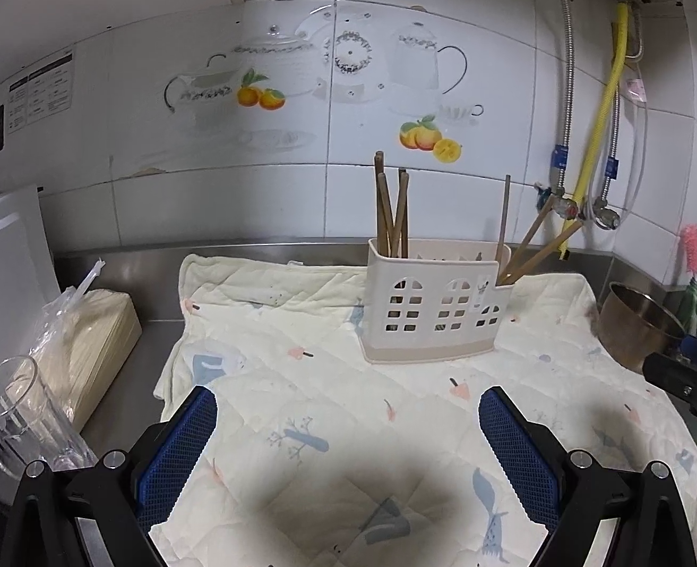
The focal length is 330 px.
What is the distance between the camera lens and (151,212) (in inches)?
16.26

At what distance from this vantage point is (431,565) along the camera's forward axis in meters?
0.175

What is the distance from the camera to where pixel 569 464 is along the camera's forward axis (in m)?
0.059

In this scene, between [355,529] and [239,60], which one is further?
[239,60]

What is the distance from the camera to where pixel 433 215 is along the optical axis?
48.6cm

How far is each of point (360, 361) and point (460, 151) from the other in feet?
1.101

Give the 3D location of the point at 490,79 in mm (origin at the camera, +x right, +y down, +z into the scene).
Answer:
(215, -312, 394)

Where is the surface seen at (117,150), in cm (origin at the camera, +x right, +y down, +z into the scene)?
(-33.6, -19.8, 36.0)

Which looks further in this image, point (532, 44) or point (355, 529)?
point (532, 44)

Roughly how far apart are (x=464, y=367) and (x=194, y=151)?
465mm

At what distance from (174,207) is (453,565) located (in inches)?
20.81

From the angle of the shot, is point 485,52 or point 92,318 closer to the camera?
point 92,318

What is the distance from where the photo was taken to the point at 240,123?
15.11 inches

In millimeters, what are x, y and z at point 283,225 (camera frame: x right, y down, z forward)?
(-93, -84, 459)

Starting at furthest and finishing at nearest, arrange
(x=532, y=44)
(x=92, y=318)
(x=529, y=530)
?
(x=532, y=44) > (x=92, y=318) > (x=529, y=530)

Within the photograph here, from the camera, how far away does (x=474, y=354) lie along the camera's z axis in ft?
1.379

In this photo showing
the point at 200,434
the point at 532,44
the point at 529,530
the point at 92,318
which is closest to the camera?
the point at 200,434

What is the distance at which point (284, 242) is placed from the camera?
449mm

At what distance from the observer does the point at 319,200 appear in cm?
45.1

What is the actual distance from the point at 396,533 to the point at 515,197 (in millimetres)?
510

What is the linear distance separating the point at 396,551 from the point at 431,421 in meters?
0.152

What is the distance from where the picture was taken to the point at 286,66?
357 millimetres

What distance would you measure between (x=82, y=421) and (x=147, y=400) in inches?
3.58
